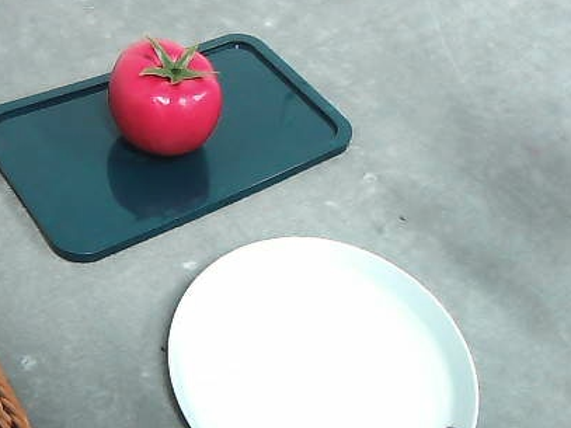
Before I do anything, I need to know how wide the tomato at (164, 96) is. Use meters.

0.081

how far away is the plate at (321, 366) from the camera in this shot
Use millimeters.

392

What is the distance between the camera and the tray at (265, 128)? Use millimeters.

518

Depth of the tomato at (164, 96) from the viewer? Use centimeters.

43.6

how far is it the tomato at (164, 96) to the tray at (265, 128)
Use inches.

4.4

